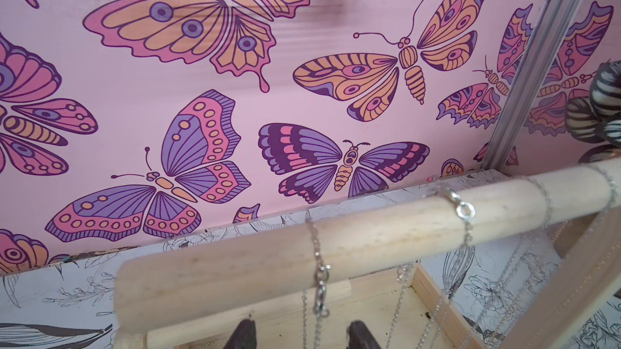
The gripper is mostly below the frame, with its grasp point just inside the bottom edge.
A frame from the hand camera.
Operator: What lateral offset separates the pale wooden jewelry display stand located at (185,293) from the gripper's fingertips in m?
Robot: left 0.028 meters
Operator: Tell me whether the pale wooden jewelry display stand is above or below the gripper axis in the wrist view, and how far. (Unit: m)
Robot: up 0.041 meters
